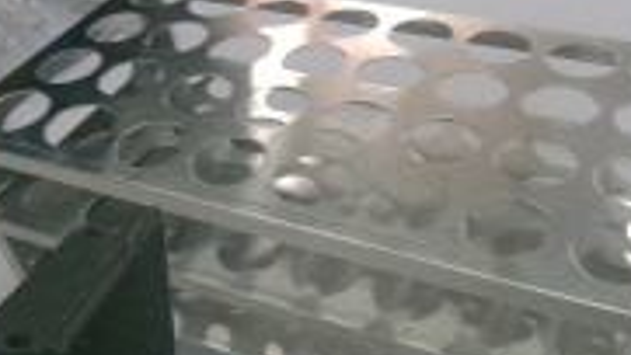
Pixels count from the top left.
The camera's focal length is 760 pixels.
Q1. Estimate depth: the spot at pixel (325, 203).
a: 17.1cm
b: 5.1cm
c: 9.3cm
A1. a

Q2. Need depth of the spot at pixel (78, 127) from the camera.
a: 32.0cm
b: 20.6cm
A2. b

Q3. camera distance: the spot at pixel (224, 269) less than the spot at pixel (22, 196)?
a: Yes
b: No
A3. a

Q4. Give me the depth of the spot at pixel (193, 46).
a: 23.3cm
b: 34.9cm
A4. a

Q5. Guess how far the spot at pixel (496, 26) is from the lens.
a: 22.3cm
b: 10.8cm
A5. a

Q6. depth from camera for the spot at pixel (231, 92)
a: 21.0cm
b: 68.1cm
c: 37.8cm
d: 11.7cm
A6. a

